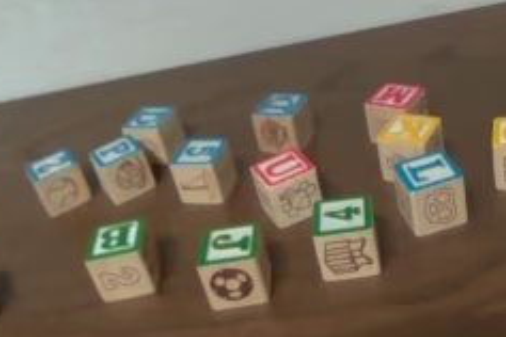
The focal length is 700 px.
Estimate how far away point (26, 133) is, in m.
0.57
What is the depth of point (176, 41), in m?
0.62
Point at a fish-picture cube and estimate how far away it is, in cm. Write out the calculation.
Location: (430, 184)
Edges: (422, 157), (441, 232)
Size in pixels = √((441 − 422)² + (232 − 157)²) = 77 px
Physical size ≈ 4.1 cm
Depth = focal length × physical size ÷ size in pixels = 700 × 4.1 ÷ 77 = 37.3 cm
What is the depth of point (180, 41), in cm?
62.2
